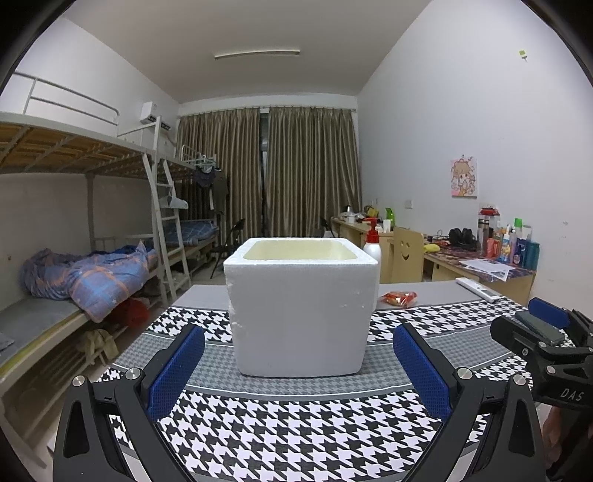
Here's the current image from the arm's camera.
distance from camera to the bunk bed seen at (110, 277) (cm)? Approx. 100.2 cm
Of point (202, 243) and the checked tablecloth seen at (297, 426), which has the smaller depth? The checked tablecloth seen at (297, 426)
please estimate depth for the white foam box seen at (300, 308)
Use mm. Approx. 250 mm
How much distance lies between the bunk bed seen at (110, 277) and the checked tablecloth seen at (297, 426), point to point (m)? Approx. 1.368 m
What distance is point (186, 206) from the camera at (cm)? Approx. 187.1 cm
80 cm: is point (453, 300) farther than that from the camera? No
